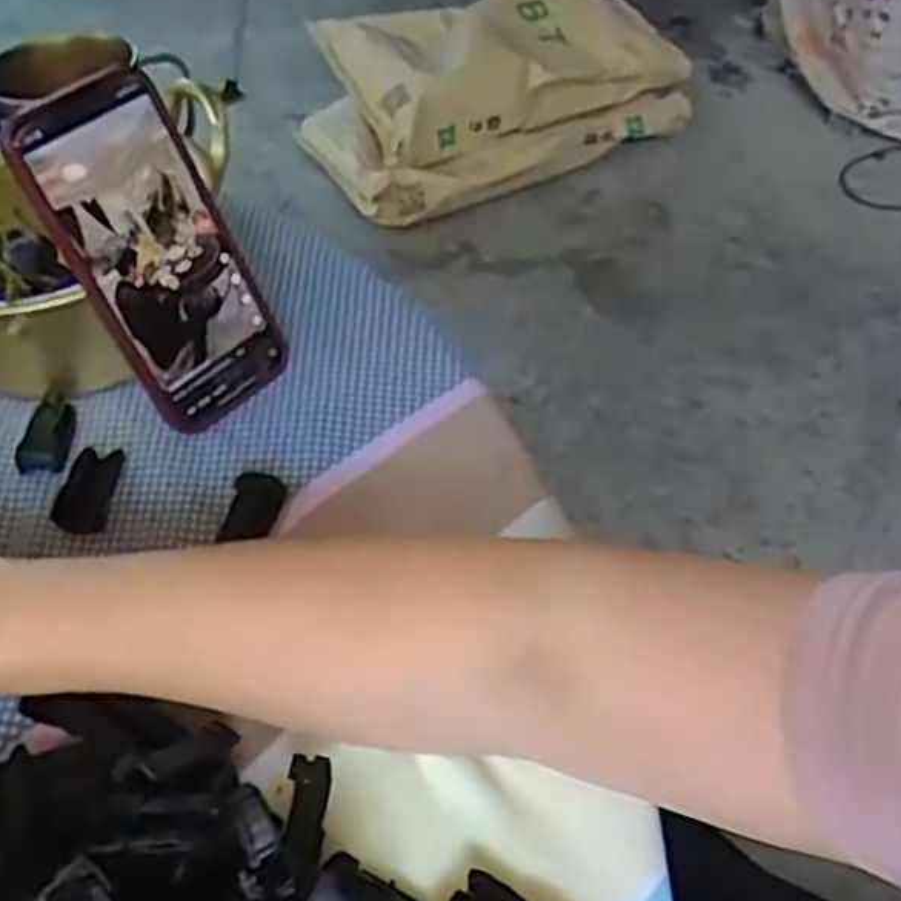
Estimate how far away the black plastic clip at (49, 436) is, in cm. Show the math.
Opposite edges: (57, 397), (33, 473)
Physical span across the view ≈ 3.9 cm
Apparent span = √((57 - 33)² + (473 - 397)²) = 80 px
Focal length ≈ 990 px
Distance from the camera = focal length · physical span / apparent span = 990 · 3.9 / 80 = 48.3 cm
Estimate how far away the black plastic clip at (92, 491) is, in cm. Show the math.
Opposite edges: (94, 449), (69, 534)
Physical span across the view ≈ 4.1 cm
Apparent span = √((94 - 69)² + (534 - 449)²) = 89 px
Distance from the camera = focal length · physical span / apparent span = 990 · 4.1 / 89 = 45.6 cm
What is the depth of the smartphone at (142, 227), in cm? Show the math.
Opposite edges: (61, 90), (231, 412)
Physical span across the view ≈ 17.2 cm
Apparent span = √((231 - 61)² + (412 - 90)²) = 364 px
Distance from the camera = focal length · physical span / apparent span = 990 · 17.2 / 364 = 46.8 cm
